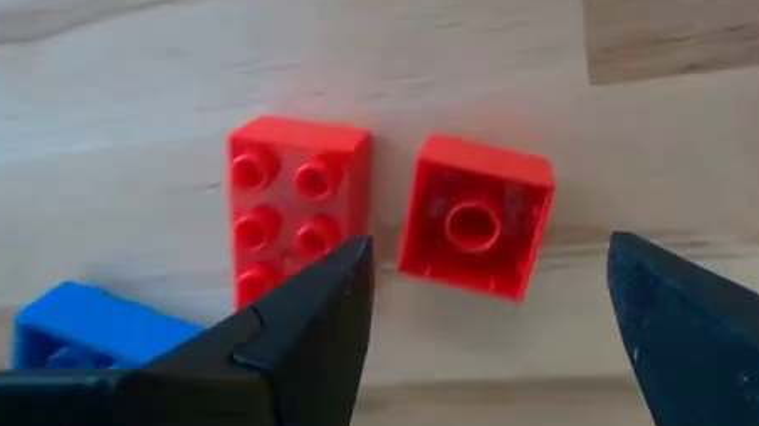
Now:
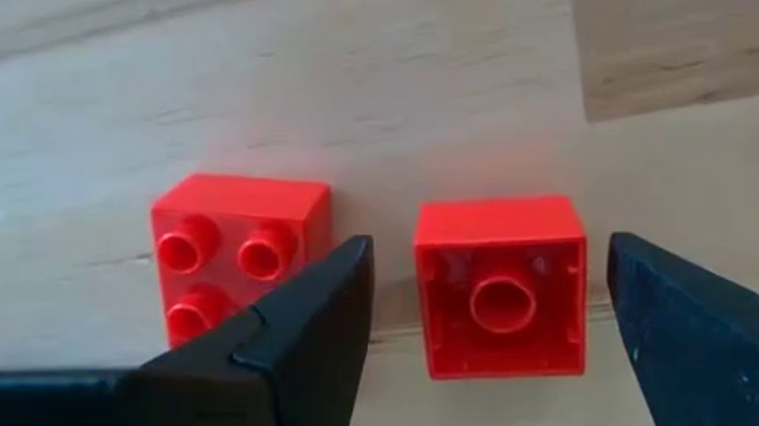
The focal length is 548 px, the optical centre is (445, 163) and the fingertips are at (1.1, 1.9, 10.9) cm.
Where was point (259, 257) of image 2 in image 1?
[311, 181]
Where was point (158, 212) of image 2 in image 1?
[233, 140]
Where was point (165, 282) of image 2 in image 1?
[234, 198]
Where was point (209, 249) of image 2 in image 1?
[272, 172]
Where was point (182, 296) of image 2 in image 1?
[247, 210]
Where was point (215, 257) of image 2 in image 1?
[276, 179]
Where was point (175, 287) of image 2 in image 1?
[242, 203]
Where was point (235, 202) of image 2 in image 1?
[296, 137]
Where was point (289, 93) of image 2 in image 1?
[344, 50]
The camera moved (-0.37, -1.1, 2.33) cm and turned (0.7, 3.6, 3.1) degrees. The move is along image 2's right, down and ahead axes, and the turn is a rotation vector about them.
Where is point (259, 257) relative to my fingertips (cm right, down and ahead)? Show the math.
Same point in image 1: (311, 181)
Lens distortion: small
Corrected for the turn = (311, 181) rotated by (-0.7, -3.6, -3.1) degrees = (275, 196)
Disparity in y = 196 - 257 = -61 px
Pixels from centre = 196 - 163 = 33 px
Depth = (focal length * move down - pixels from centre * move ahead) / disparity = (548 * (-1.1) - 33 * 2.33) / (-61) = (-602.8 - 76.89) / (-61) = -679.69 / (-61) = 11.1 cm
Right of the camera = (x - centre x) * depth / focal length = (259 - 445) * 11.1 / 548 = -3.8 cm
Down from the camera = (y - centre y) * depth / focal length = (257 - 163) * 11.1 / 548 = 1.9 cm
From the fingertips = (right, down, depth) - fingertips = (-3.8, 1.9, 11.1) - (1.1, 1.9, 10.9) = (-4.9, 0.0, 0.2) cm
Would the fingertips close on that exact spot? maybe
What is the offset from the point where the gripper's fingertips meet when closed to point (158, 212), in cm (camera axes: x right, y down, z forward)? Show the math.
Same point in image 1: (233, 140)
Lens distortion: small
Corrected for the turn = (233, 140) rotated by (-0.7, -3.6, -3.1) degrees = (192, 159)
Disparity in y = 159 - 212 = -53 px
Pixels from centre = 159 - 163 = -4 px
Depth = (focal length * move down - pixels from centre * move ahead) / disparity = (548 * (-1.1) - (-4) * 2.33) / (-53) = (-602.8 - (-9.32)) / (-53) = -593.48 / (-53) = 11.2 cm
Right of the camera = (x - centre x) * depth / focal length = (158 - 445) * 11.2 / 548 = -5.9 cm
Down from the camera = (y - centre y) * depth / focal length = (212 - 163) * 11.2 / 548 = 1.0 cm
From the fingertips = (right, down, depth) - fingertips = (-5.9, 1.0, 11.2) - (1.1, 1.9, 10.9) = (-7.0, -0.9, 0.3) cm
Would the fingertips close on that exact spot? no
